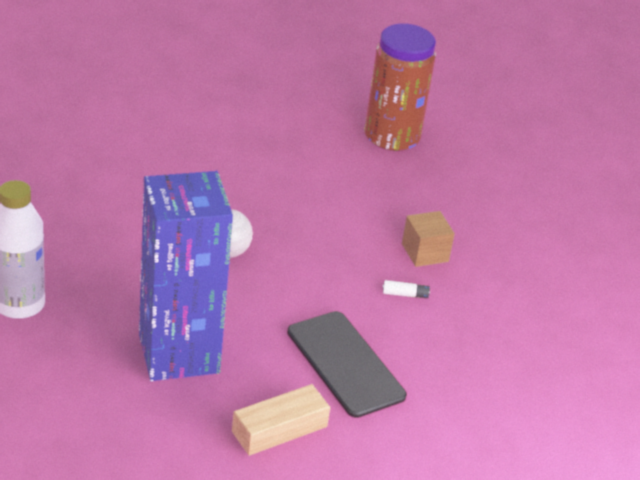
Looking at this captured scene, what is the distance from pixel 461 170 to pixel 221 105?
31.6 centimetres

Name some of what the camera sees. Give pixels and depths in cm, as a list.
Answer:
- jar (400, 86): 169.1 cm
- cube (427, 238): 156.5 cm

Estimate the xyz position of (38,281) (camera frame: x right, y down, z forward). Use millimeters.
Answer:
(-288, 42, 1443)

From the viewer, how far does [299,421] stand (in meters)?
1.354

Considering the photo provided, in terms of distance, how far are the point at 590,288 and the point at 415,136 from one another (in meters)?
0.306

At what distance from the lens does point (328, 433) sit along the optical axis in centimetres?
137.8

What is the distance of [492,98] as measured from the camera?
6.150 feet

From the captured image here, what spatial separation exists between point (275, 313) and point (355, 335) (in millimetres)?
91

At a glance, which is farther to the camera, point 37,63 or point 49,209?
point 37,63

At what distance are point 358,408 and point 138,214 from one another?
37.8cm

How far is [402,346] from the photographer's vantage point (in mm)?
1485

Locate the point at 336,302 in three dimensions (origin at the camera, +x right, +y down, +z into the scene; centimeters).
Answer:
(1.8, 6.8, 152.8)

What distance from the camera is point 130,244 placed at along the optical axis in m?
1.567

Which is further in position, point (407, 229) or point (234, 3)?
point (234, 3)

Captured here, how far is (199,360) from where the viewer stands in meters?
1.405

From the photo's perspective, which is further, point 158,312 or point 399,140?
point 399,140

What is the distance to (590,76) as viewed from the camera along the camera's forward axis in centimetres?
194.4

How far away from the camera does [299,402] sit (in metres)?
1.365
